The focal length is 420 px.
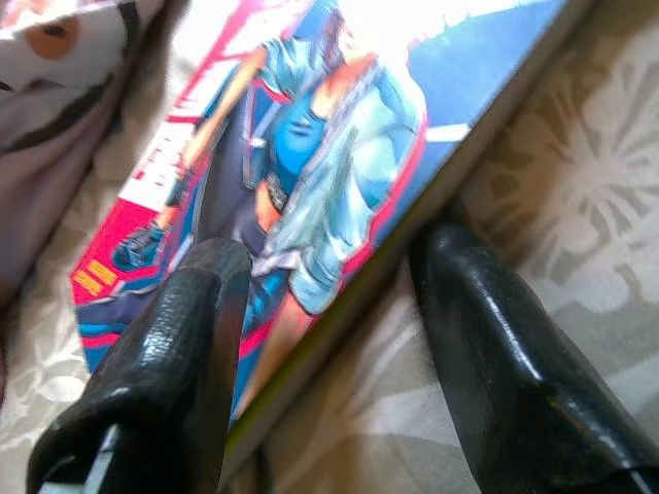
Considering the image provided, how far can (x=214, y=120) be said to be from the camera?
6.50 inches

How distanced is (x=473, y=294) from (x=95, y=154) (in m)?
0.256

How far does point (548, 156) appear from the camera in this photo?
0.089 metres

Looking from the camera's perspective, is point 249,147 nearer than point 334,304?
No

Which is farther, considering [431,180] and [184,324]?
[431,180]

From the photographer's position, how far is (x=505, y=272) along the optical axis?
7.6 centimetres

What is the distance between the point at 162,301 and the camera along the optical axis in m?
0.066

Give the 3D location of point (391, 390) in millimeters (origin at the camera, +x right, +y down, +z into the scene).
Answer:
(15, 34, 93)

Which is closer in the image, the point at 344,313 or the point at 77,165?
the point at 344,313

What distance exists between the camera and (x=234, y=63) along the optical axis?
169mm

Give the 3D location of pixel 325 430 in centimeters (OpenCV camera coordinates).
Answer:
(0.0, 4.7, 10.1)

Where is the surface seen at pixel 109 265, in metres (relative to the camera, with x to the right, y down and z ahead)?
(-0.095, 0.011, 0.181)

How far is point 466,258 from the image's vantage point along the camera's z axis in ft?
0.260

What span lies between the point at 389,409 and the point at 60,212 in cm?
26.0

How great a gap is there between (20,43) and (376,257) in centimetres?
23.5

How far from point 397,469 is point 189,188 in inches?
4.83

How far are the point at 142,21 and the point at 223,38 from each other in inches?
3.81

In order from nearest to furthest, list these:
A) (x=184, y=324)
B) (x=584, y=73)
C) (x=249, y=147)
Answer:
(x=184, y=324)
(x=584, y=73)
(x=249, y=147)

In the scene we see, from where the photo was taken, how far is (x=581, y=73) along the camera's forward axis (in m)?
0.088

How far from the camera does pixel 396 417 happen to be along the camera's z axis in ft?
0.295

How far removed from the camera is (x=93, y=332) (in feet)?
0.556

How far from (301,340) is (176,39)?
0.202m

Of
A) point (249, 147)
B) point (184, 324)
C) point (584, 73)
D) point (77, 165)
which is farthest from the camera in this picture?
point (77, 165)
